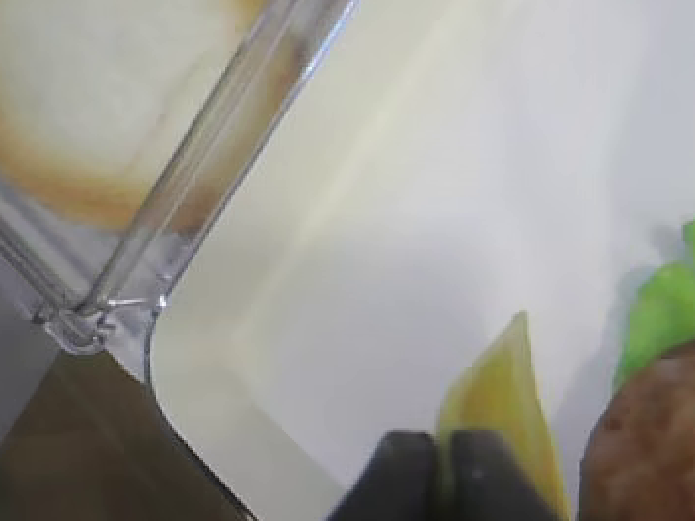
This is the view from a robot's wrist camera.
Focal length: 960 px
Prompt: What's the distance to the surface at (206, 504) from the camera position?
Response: about 143.1 cm

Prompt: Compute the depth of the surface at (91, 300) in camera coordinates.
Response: about 26.6 cm

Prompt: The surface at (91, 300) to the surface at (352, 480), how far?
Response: about 8.5 cm

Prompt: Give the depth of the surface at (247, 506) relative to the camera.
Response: about 25.3 cm

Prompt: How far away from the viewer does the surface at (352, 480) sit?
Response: about 26.6 cm

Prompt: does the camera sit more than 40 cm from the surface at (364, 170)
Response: no

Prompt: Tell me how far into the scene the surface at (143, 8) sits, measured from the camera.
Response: about 27.5 cm

